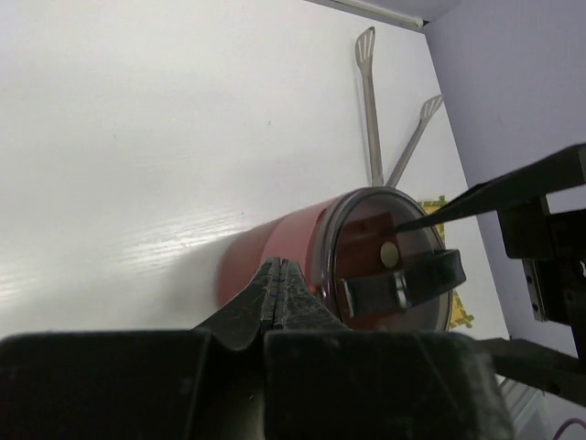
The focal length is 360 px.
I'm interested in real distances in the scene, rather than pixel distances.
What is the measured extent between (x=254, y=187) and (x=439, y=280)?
232mm

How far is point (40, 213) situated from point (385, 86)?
1.748 ft

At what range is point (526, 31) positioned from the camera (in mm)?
641

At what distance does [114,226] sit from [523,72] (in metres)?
0.73

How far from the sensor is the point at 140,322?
31.7cm

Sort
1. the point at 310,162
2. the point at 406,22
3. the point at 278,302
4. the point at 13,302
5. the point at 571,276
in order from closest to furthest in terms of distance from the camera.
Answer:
the point at 278,302 < the point at 571,276 < the point at 13,302 < the point at 310,162 < the point at 406,22

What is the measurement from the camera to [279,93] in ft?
1.52

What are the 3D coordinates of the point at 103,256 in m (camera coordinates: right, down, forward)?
(-0.167, 0.027, 0.309)

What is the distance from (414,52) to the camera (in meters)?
0.69

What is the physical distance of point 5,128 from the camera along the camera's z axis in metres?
0.28

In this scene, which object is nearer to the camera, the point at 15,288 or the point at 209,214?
the point at 15,288

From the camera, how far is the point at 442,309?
28.9cm

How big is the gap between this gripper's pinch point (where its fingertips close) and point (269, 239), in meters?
0.15

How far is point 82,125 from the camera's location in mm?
319

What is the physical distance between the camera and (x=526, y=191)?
0.20 meters

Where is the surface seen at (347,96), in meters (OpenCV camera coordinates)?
(0.079, -0.195, 0.544)

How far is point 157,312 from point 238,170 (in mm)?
174

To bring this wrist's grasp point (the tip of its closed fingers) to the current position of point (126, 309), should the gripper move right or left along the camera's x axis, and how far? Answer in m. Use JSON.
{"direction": "left", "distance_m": 0.142}

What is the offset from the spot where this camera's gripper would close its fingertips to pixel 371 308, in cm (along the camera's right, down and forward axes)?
(5.6, 3.9, 9.0)

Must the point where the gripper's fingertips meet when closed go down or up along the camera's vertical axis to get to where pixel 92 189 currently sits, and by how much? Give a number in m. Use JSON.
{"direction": "up", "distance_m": 0.048}

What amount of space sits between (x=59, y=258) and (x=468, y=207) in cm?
31.0

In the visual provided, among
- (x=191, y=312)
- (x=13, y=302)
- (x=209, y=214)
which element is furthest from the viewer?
(x=209, y=214)

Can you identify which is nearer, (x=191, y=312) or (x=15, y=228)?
(x=15, y=228)

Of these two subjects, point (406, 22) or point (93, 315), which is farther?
point (406, 22)

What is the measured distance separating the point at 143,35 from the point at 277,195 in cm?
22.2

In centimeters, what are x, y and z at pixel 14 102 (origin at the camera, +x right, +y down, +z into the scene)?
(-23.1, -10.1, 29.1)

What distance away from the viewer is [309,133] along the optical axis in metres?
0.48
